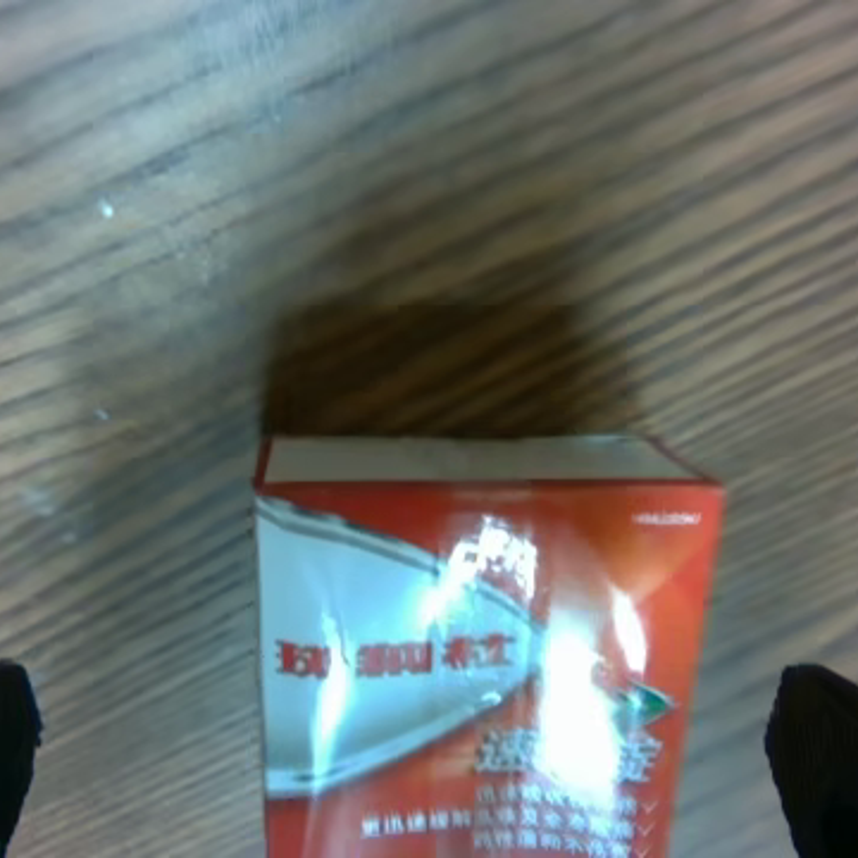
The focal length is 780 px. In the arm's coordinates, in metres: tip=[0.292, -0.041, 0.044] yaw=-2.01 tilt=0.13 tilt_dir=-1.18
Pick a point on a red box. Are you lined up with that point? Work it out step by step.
Red box: at (470, 668)
Where the gripper would land: (383, 658)
Error right in the picture ≈ 0.012 m
Error up in the picture ≈ -0.002 m
Picture right, in the arm's axes = (cos(yaw), sin(yaw)) = (cos(-2.01), sin(-2.01)) = (-0.425, -0.905)
Picture up, in the arm's axes = (-sin(yaw), cos(yaw)) = (0.905, -0.425)
Move = error right * picture right + error up * picture up = 0.012 * (-0.425, -0.905) + (-0.002) * (0.905, -0.425) = (-0.007, -0.010) m
New position = tip + move = (0.292, -0.041) + (-0.007, -0.010) = (0.285, -0.051) m
Length of the move = sqrt((-0.007)^2 + (-0.010)^2) = 0.012 m
Lined up (within 0.02 m)? 0.012 < 0.02, so yes
